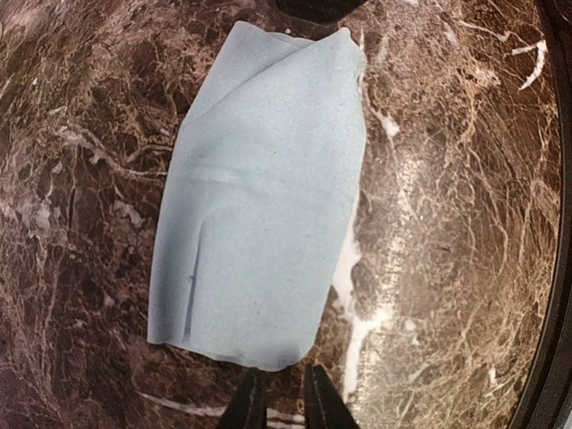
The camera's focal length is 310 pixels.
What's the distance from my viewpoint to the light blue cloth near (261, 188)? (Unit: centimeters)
11.2 cm
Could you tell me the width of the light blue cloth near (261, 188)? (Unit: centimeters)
6.9 cm
